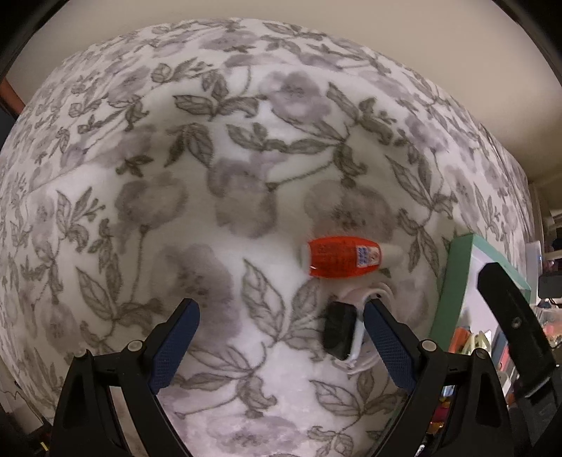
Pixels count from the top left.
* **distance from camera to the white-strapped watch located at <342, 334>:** 12 centimetres.
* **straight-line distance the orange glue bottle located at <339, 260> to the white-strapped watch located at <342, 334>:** 5 centimetres.
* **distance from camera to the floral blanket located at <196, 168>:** 15 centimetres.
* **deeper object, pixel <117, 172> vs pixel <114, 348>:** Pixel <117, 172>.
